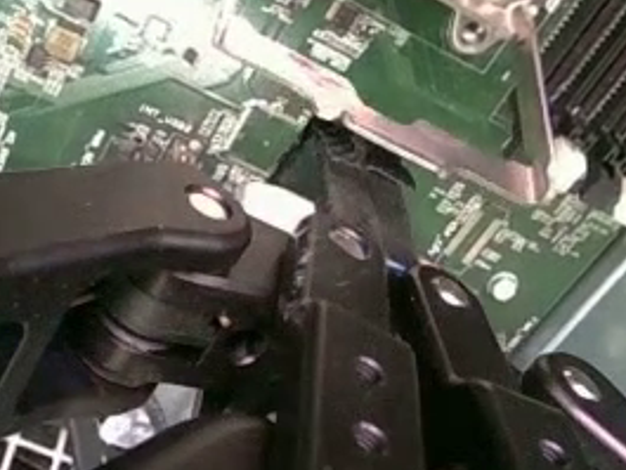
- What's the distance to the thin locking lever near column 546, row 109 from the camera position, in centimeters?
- It's roughly 21.0 cm from the lens.
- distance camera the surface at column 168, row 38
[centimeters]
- Maybe 20.2 cm.
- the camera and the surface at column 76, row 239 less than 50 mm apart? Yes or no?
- no
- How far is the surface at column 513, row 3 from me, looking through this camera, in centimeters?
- I'd say 19.7 cm.
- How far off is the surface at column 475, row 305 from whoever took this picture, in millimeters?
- The camera is 134 mm from the surface at column 475, row 305.
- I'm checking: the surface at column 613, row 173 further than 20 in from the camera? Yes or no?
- no
